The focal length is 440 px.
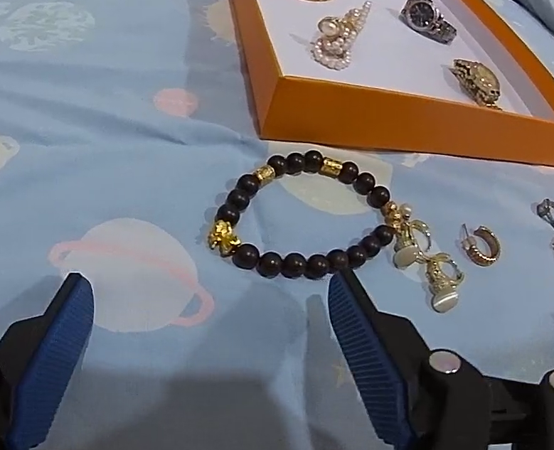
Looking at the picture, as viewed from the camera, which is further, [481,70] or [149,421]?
[481,70]

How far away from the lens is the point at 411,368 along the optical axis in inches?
3.28

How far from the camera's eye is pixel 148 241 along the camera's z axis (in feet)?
0.459

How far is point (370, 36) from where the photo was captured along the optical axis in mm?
259

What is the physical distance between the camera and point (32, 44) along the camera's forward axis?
0.175 m

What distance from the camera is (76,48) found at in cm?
18.2

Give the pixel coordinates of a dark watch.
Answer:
(429, 18)

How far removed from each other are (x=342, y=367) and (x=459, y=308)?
0.183 ft

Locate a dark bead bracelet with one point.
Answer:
(301, 216)

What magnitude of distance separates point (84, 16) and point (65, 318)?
17.7 cm

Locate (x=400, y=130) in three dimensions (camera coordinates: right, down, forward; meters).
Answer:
(0.055, -0.039, 0.182)

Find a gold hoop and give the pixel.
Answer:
[481, 244]

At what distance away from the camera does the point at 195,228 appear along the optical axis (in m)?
0.148

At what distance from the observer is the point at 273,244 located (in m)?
0.153

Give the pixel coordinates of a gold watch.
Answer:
[476,79]

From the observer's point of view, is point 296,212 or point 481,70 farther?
point 481,70

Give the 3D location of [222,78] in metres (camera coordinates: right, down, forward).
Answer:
(-0.024, -0.068, 0.196)

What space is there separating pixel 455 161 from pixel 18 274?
19.4 cm

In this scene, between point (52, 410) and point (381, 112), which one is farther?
point (381, 112)

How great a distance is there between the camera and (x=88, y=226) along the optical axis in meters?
0.136

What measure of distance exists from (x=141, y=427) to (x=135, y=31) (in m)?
0.185

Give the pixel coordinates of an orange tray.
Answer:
(414, 134)
